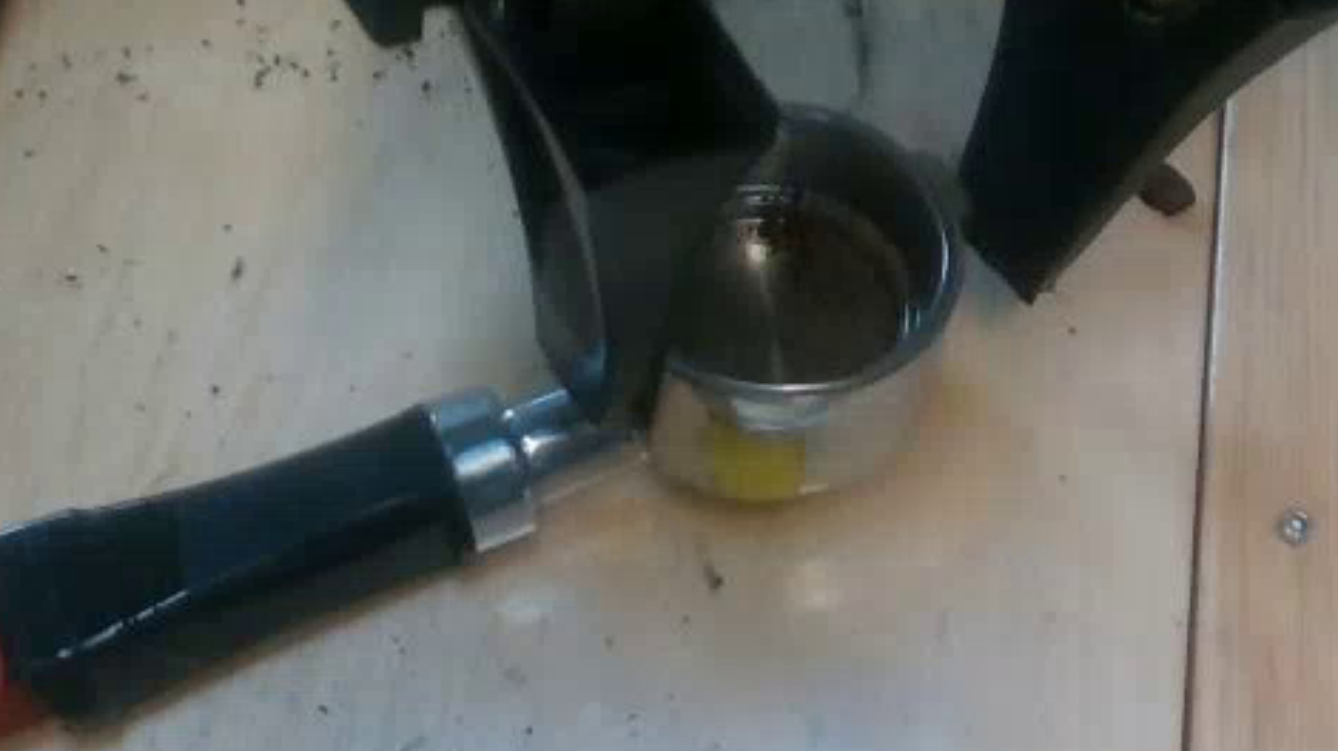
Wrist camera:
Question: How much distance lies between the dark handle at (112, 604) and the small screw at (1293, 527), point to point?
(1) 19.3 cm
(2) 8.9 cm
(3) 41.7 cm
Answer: (1)

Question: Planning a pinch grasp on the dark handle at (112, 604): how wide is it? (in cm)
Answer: 2.6 cm.

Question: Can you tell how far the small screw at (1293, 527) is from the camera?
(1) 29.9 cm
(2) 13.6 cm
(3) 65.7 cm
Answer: (1)

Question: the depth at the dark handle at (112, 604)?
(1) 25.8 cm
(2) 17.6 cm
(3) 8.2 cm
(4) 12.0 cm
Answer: (1)

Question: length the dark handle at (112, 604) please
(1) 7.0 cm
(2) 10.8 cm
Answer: (1)

